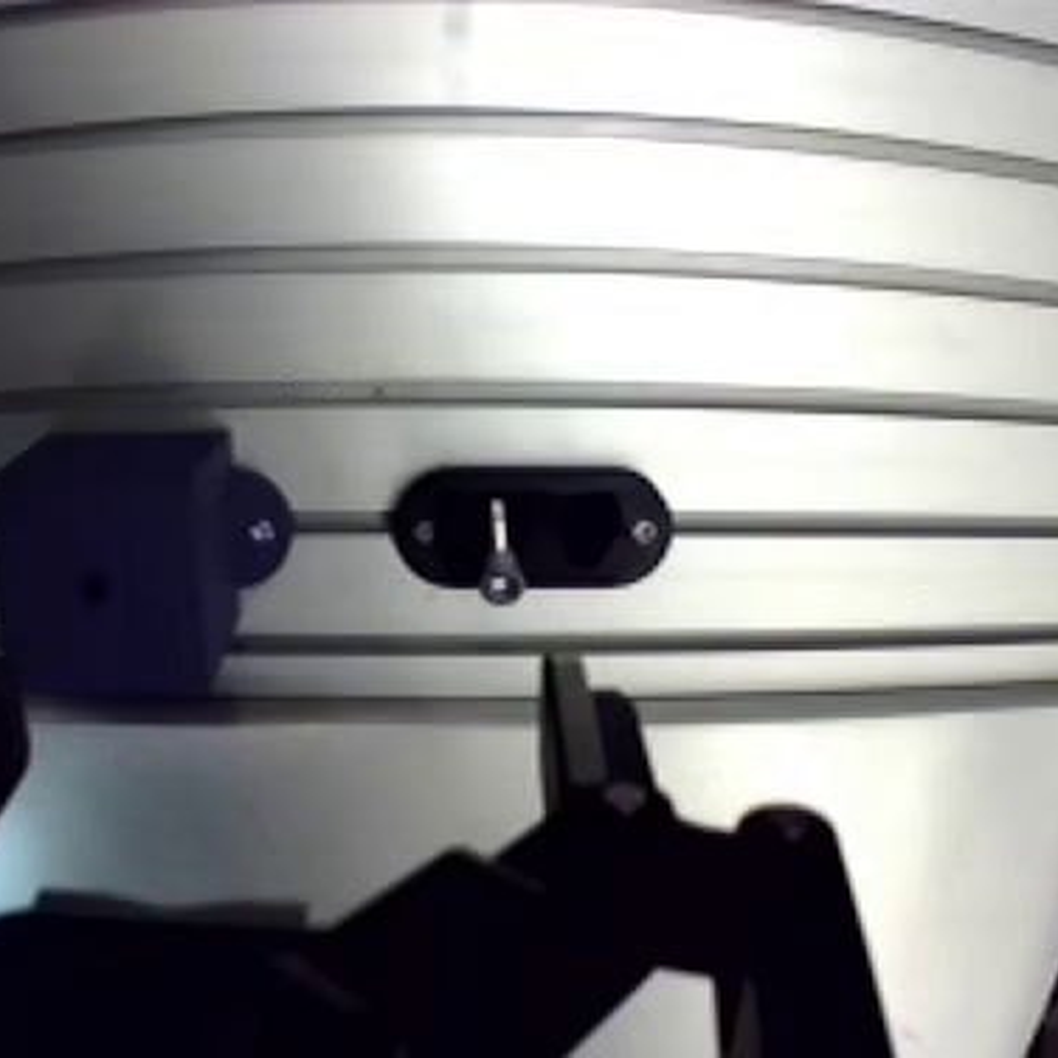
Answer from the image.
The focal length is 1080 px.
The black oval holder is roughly 46 mm across.
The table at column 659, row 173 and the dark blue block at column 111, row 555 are 232 mm apart.
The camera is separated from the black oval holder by 378 mm.
